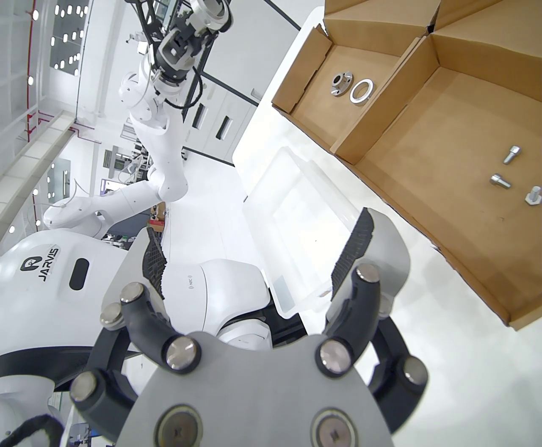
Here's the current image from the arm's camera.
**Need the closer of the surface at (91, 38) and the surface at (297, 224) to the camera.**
That's the surface at (297, 224).

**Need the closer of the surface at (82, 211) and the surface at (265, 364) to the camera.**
That's the surface at (265, 364).

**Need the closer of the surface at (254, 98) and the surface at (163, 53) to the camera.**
That's the surface at (163, 53).

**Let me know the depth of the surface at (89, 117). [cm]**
That's 520.8 cm.

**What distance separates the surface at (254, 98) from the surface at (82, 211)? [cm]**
85.2 cm or so.

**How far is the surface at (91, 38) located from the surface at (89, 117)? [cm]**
About 190.3 cm apart.

